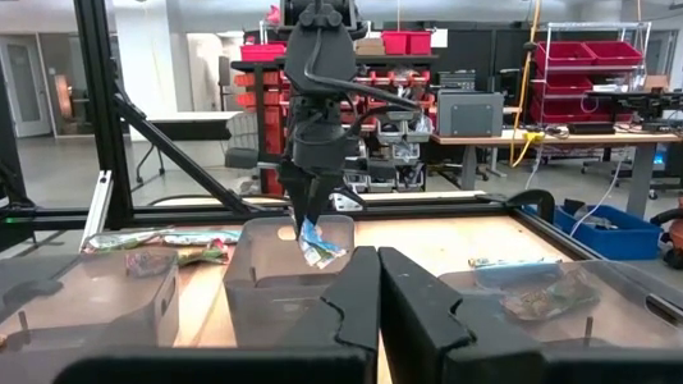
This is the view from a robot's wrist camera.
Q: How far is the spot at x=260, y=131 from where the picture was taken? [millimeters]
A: 2621 mm
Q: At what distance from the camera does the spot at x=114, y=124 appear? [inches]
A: 27 in
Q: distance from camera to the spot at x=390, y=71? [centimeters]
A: 233 cm
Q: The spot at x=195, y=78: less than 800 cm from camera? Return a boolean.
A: True
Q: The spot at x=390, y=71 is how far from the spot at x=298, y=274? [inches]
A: 78 in
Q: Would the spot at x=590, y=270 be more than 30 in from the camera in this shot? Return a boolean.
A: False
